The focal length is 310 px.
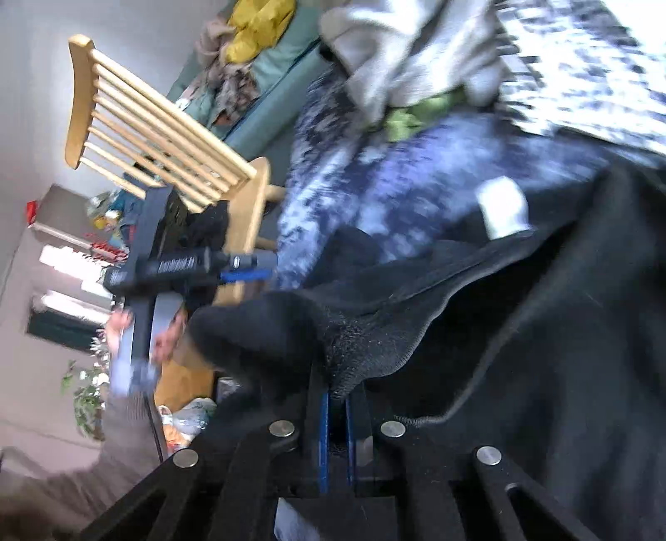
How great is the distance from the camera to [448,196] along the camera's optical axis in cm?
25.6

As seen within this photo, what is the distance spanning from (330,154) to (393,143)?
12.2cm

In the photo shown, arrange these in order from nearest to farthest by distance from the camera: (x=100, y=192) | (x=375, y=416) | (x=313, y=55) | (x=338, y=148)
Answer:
1. (x=375, y=416)
2. (x=338, y=148)
3. (x=313, y=55)
4. (x=100, y=192)

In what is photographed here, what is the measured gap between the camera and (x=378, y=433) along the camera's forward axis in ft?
0.210

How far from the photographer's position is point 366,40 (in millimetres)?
250

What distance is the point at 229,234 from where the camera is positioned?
51.4 centimetres

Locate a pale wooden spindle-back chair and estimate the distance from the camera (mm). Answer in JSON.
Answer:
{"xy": [165, 125], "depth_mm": 425}

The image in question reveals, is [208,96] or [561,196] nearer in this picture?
[561,196]

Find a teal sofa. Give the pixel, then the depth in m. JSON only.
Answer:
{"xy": [271, 99], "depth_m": 0.783}

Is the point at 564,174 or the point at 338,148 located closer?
the point at 564,174

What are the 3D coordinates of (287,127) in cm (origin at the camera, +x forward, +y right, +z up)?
(84.1, -14.5, 47.9)

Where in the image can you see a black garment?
[520,353]

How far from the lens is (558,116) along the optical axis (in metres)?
0.178

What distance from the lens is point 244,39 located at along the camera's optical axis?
28.80 inches

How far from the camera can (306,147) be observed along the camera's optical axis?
485mm

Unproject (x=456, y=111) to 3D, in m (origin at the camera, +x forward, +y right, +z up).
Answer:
(0.270, 0.126, 0.184)

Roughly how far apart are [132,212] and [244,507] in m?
2.036

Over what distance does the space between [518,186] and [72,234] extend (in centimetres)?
319.9

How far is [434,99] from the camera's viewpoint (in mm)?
267

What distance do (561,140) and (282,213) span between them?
1.265ft
